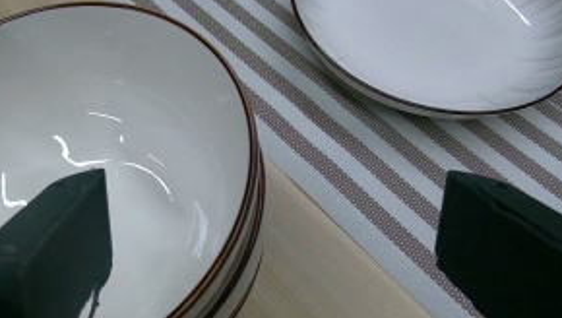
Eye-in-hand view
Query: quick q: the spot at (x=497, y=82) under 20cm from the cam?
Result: No
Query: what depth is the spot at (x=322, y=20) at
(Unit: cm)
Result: About 29.1cm
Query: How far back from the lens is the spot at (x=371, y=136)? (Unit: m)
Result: About 0.261m
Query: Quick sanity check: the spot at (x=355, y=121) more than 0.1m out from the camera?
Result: Yes
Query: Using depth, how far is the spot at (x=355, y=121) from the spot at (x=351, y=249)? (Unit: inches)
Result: About 3.2in
